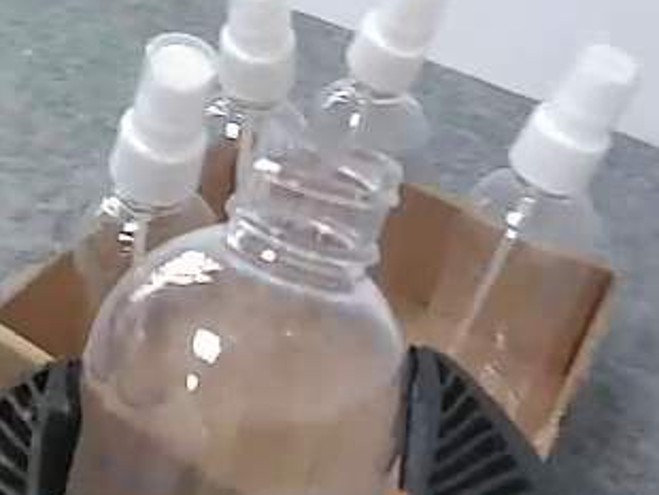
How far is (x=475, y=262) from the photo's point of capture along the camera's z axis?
324mm

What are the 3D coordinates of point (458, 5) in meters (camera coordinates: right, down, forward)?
(0.071, -0.133, 0.526)

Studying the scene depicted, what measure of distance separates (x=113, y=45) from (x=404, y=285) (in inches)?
9.30

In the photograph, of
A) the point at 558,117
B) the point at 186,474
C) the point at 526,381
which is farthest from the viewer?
the point at 526,381

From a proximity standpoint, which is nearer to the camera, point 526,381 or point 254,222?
point 254,222

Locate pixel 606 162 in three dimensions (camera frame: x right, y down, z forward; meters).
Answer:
(0.140, -0.043, 0.495)

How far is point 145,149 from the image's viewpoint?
0.770 feet

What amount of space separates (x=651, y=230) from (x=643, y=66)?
9.3 cm

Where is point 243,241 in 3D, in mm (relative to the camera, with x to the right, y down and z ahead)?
(-11, -1, 127)

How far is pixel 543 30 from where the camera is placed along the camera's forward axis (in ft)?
1.678

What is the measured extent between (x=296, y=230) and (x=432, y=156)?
0.360 m

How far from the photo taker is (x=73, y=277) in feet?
1.074

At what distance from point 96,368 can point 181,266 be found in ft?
0.058

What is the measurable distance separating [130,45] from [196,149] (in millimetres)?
309

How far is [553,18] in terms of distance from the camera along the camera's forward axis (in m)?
0.505

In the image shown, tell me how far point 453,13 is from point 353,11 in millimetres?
63

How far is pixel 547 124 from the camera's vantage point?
27.4cm

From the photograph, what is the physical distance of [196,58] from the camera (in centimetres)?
22.8

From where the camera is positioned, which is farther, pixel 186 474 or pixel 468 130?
pixel 468 130

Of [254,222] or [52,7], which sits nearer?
[254,222]

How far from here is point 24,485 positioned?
0.104 metres

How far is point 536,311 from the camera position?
33.8 cm

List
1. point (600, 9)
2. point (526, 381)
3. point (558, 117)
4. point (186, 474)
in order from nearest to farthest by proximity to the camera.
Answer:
point (186, 474) < point (558, 117) < point (526, 381) < point (600, 9)
